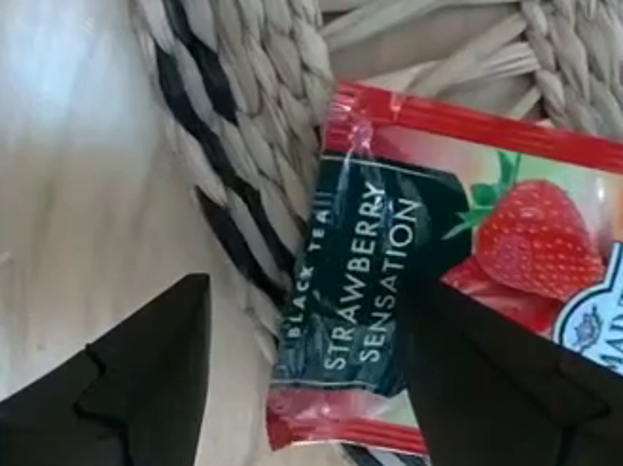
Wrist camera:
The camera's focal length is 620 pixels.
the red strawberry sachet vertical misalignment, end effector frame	17 mm up
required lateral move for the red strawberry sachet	right
